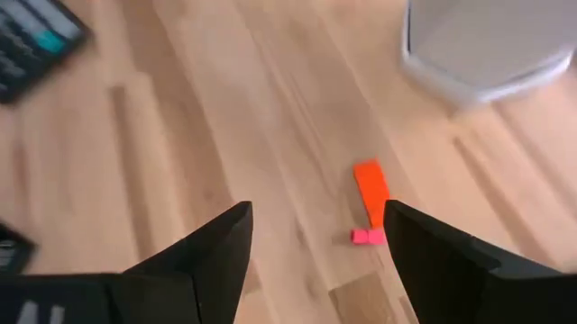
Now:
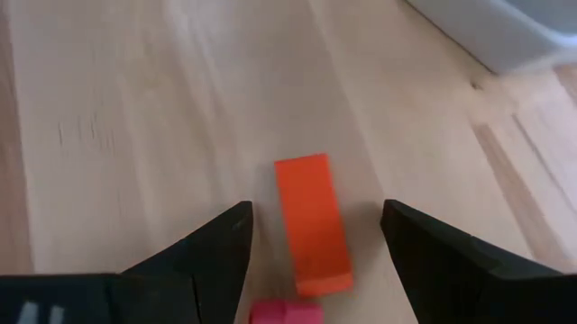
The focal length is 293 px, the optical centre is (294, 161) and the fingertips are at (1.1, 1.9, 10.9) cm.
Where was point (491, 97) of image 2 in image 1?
[460, 123]
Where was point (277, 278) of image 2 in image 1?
[360, 217]
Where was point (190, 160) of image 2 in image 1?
[310, 171]
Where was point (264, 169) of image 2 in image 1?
[346, 172]
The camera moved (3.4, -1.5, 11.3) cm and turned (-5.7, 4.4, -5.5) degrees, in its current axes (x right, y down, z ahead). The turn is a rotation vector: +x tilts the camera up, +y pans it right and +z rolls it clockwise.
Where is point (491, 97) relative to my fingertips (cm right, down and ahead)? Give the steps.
Same point in image 1: (460, 123)
Lens distortion: small
With the camera's turn undone = (460, 123) rotated by (5.7, -4.4, 5.5) degrees = (438, 110)
Disparity in x = 438 - 491 = -53 px
Pixels from centre = 438 - 294 = 144 px
Depth = (focal length · move right - pixels from centre · move ahead) / disparity = (293 · 3.4 - 144 · 11.3) / (-53) = (996.2 - 1627.2) / (-53) = -631 / (-53) = 11.9 cm
Right of the camera ≈ 8.1 cm
Down from the camera ≈ -2.7 cm
Offset = (right, down, depth) - fingertips = (8.1, -2.7, 11.9) - (1.1, 1.9, 10.9) = (7.0, -4.6, 1.0) cm
Between the fingers? no
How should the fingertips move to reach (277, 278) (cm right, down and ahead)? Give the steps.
Same point in image 1: (360, 217)
Lens distortion: small
With the camera's turn undone = (360, 217) rotated by (5.7, -4.4, 5.5) degrees = (332, 192)
Disparity in y = 192 - 278 = -86 px
Pixels from centre = 192 - 161 = 31 px
Depth = (focal length · move down - pixels from centre · move ahead) / disparity = (293 · (-1.5) - 31 · 11.3) / (-86) = (-439.5 - 350.3) / (-86) = -789.8 / (-86) = 9.2 cm
Right of the camera = (x - centre x) · depth / focal length = (277 - 294) · 9.2 / 293 = -0.5 cm
Down from the camera = (y - centre y) · depth / focal length = (278 - 161) · 9.2 / 293 = 3.7 cm
Offset = (right, down, depth) - fingertips = (-0.5, 3.7, 9.2) - (1.1, 1.9, 10.9) = (-1.6, 1.8, -1.7) cm
Between the fingers? maybe
